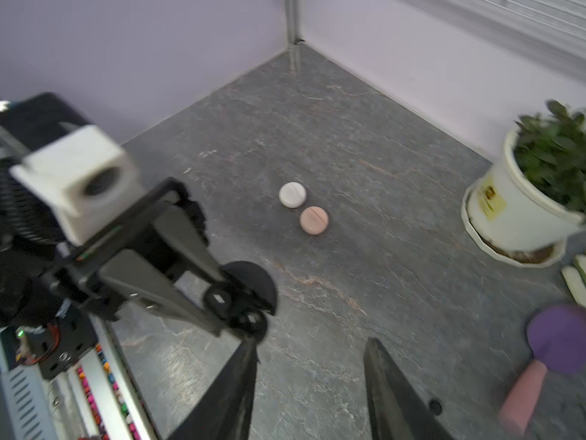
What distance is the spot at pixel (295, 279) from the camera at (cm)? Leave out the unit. 41.1
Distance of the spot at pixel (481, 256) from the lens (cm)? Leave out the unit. 40.0
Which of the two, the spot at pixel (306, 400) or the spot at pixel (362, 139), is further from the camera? spot at pixel (362, 139)
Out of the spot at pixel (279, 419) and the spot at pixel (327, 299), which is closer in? spot at pixel (279, 419)
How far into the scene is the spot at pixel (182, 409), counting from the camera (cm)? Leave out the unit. 35.0
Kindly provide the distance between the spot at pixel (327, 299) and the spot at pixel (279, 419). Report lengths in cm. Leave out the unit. 15.8
